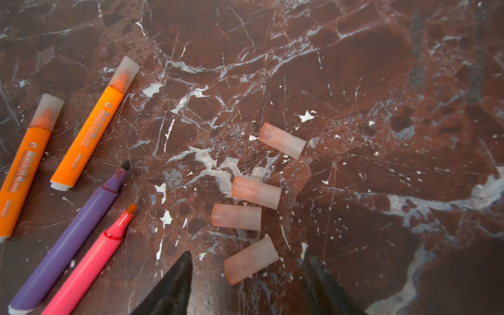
Query: When swapping the translucent pen cap at <123, 77> and the pale translucent cylindrical cap at <258, 256>, which object travels toward the right of the frame: the translucent pen cap at <123, 77> or the pale translucent cylindrical cap at <258, 256>? Answer in JSON.
Result: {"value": "the translucent pen cap"}
Query: If you average the pixel positions of the orange pen at <63, 179> and the pale translucent cylindrical cap at <258, 256>, is the result to the left or right of the pale translucent cylindrical cap at <258, 256>? Answer in JSON.
Result: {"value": "left"}
Query: If an outpainting tool extended the scene outward past the translucent pen cap at <123, 77>, away from the purple pen at <35, 288>, which border would grow, left or right? Answer in JSON.
Result: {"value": "right"}
Query: Would the orange pen at <63, 179> mostly fit inside a crop of the image's right half? Answer in JSON.
Result: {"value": "no"}
